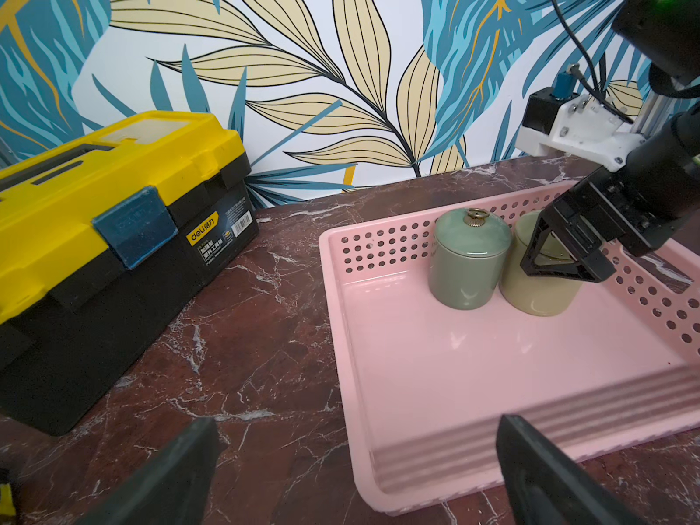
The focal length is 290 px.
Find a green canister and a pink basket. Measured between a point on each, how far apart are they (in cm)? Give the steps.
Green canister: pixel (472, 237), depth ≈ 30.3 cm
Pink basket: pixel (652, 362), depth ≈ 28.8 cm
Difference in the image plane ≈ 20.7 cm
Depth difference = 30.3 − 28.8 = 1.5 cm
Distance = √(difference in the image plane² + depth difference²) = √(20.7² + 1.5²) = 20.8 cm
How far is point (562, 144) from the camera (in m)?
0.25
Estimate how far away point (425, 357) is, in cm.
31.2
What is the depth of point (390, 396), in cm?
28.7
